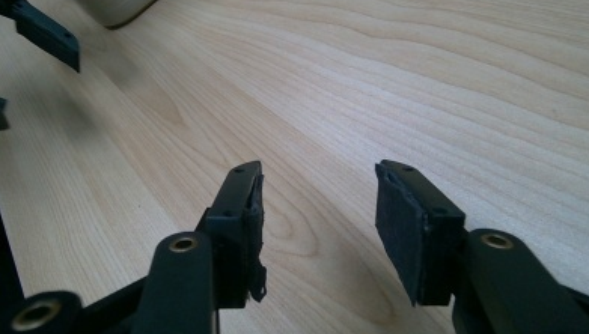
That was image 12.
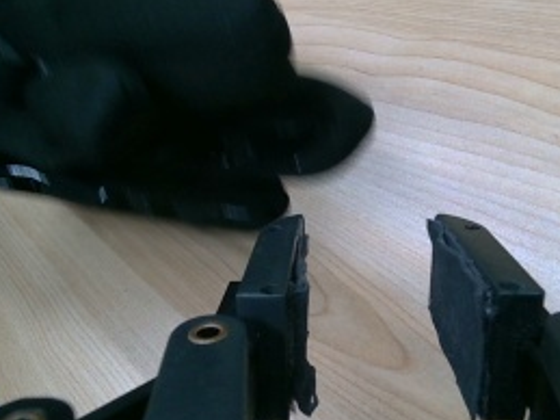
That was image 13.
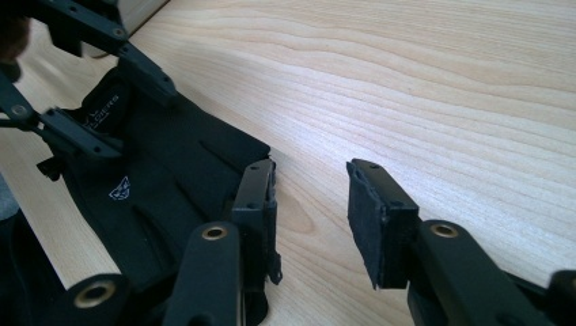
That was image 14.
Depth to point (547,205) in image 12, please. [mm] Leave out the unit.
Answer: 115
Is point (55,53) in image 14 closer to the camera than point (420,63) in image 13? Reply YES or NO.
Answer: NO
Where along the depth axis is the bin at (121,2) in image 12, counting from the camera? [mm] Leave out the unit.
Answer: 272
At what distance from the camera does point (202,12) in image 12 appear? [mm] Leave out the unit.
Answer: 256
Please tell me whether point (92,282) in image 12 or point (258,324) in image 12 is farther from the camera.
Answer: point (92,282) in image 12
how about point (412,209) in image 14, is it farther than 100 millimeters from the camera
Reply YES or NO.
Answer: NO
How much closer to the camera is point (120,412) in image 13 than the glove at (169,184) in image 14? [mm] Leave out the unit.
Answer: 131
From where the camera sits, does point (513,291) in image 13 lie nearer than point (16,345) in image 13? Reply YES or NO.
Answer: YES
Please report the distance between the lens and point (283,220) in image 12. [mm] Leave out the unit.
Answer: 144
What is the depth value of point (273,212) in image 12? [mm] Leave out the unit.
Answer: 147
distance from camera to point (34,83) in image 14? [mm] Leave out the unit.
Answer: 346
